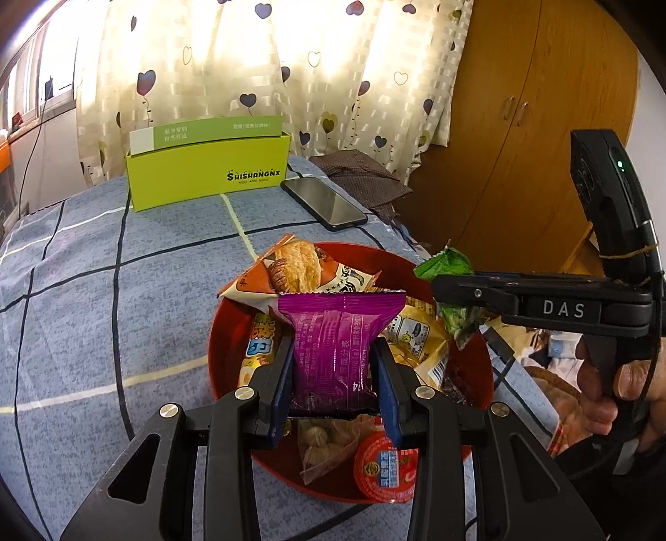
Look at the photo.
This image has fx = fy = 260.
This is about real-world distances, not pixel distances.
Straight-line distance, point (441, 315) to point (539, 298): 8.1cm.
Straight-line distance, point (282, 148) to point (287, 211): 11.7cm.
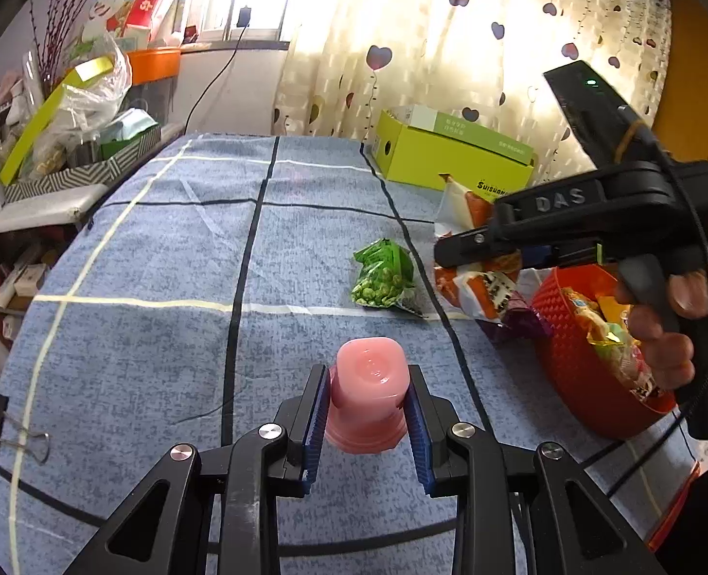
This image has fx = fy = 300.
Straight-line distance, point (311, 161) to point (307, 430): 44.1cm.
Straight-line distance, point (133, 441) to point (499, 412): 23.5cm.
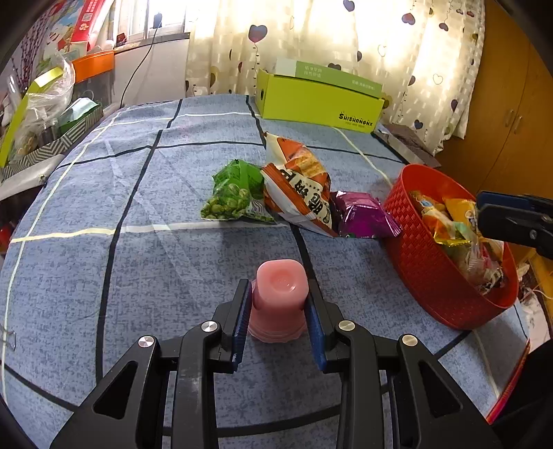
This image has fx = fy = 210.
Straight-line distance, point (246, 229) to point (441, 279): 16.8cm.
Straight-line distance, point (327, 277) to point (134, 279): 14.9cm.
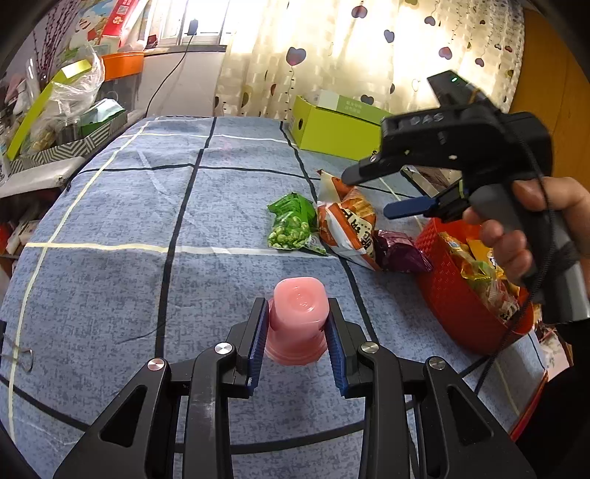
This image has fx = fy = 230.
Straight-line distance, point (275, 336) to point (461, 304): 18.0cm.
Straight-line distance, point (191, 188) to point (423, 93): 89.1cm.
